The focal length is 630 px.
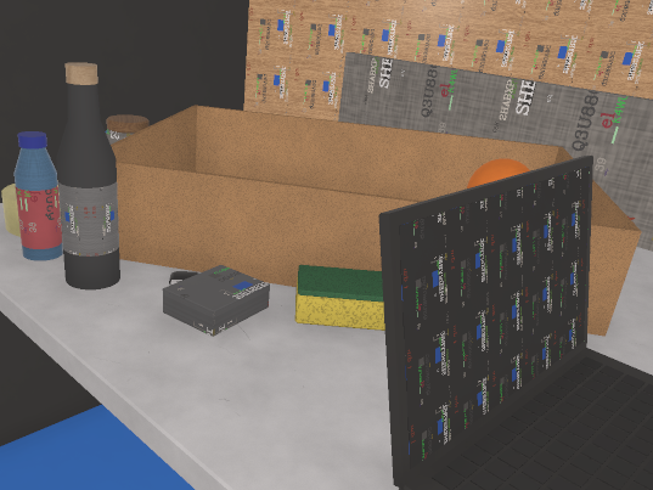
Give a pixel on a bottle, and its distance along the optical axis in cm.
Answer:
[88,187], 62.5 cm

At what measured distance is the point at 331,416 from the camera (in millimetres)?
508

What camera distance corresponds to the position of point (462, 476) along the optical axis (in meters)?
0.443

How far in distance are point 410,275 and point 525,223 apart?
15.8 centimetres

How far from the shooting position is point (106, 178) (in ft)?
2.079

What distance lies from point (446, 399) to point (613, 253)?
0.309 metres

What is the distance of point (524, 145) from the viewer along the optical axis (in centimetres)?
102.7

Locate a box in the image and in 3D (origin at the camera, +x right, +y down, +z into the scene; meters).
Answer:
[215,299], at (-0.110, 0.054, 0.615)

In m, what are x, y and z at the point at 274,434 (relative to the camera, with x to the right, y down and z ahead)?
(-0.040, 0.147, 0.478)

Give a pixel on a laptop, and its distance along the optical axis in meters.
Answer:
(561,423), 0.516 meters

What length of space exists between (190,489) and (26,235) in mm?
747

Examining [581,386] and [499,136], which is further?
[499,136]

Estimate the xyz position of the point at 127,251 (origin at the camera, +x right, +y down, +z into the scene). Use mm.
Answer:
(-241, 7, 742)

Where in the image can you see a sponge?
(339, 297)

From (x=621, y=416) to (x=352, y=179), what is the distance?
634 millimetres

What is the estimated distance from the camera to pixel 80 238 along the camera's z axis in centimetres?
64.3

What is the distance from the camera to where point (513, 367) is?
53.1 centimetres

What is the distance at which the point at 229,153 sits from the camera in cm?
109.4

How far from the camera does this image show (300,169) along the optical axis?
108.7cm
